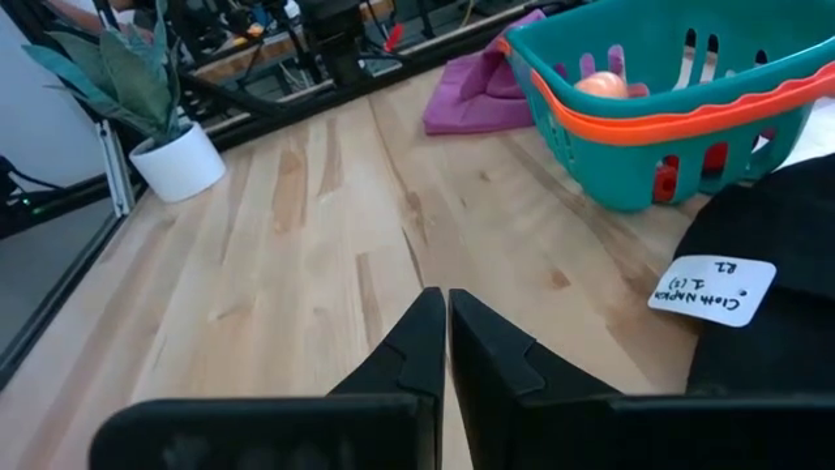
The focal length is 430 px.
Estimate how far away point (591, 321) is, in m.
0.234
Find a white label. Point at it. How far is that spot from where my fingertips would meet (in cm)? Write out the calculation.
Where the fingertips would meet: pixel (456, 306), depth ≈ 10.9 cm
White label: pixel (711, 290), depth ≈ 20.2 cm
Ahead = object depth − fingertip depth = 20.2 − 10.9 = 9.3 cm
Right of the fingertips ≈ 13.1 cm
Down from the fingertips ≈ 0.9 cm
Distance = √(ahead² + right² + down²) = √(9.3² + 13.1² + 0.9²) = 16.1 cm
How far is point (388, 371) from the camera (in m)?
0.065
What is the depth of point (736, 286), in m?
0.195
